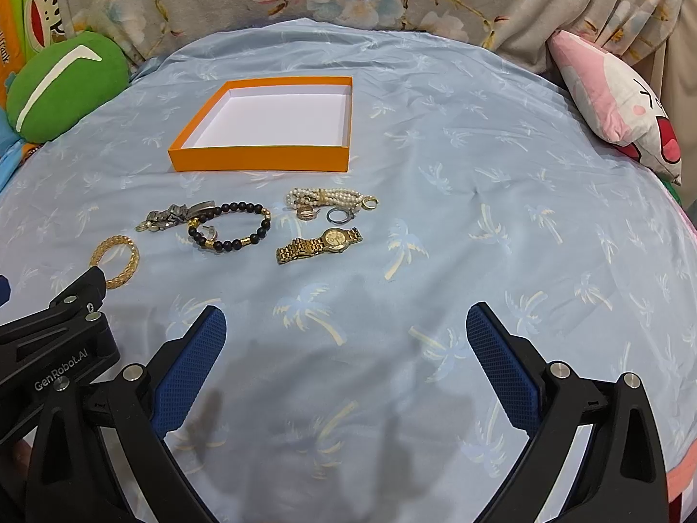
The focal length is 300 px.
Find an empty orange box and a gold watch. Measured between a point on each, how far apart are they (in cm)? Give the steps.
Empty orange box: pixel (259, 158), depth ≈ 29.5 cm
Gold watch: pixel (319, 243), depth ≈ 24.1 cm
Difference across the image ≈ 10.9 cm
Depth difference = 29.5 - 24.1 = 5.4 cm
Distance = sqrt(difference across the image^2 + depth difference^2) = sqrt(10.9^2 + 5.4^2) = 12.2 cm
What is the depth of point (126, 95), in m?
0.471
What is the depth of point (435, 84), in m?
0.486
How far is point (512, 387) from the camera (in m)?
0.070
